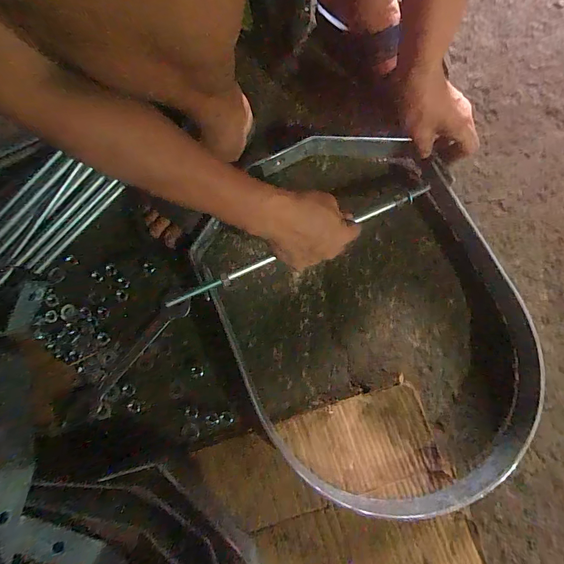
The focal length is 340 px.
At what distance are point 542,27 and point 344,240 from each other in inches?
21.83

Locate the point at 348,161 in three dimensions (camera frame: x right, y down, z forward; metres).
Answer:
(0.108, -0.197, 0.549)

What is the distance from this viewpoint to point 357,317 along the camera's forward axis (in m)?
0.499

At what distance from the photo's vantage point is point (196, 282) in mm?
481

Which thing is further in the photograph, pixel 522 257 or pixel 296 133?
pixel 296 133

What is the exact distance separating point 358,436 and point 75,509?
40.2 centimetres

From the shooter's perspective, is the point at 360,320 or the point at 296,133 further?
the point at 296,133

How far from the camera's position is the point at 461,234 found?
0.513 metres

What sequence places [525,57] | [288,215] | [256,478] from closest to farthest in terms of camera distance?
1. [288,215]
2. [256,478]
3. [525,57]

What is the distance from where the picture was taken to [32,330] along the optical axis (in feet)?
1.665

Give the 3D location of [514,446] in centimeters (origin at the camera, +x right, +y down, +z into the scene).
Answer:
(29.4, 20.8, 42.5)

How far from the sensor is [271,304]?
0.510m

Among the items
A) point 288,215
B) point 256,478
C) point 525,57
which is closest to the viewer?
point 288,215

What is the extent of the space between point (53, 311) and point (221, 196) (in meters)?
0.351

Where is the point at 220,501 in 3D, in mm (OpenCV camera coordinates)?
(-81, 293, 449)

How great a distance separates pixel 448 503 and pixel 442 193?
16.75 inches

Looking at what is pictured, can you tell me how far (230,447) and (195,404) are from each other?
0.249ft

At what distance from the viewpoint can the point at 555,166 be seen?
20.72 inches

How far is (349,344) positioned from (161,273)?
312mm

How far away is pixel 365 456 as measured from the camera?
1.487 feet

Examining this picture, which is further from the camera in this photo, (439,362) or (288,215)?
(439,362)

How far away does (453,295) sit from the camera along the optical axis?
1.635 feet

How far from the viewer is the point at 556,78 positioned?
0.551 metres
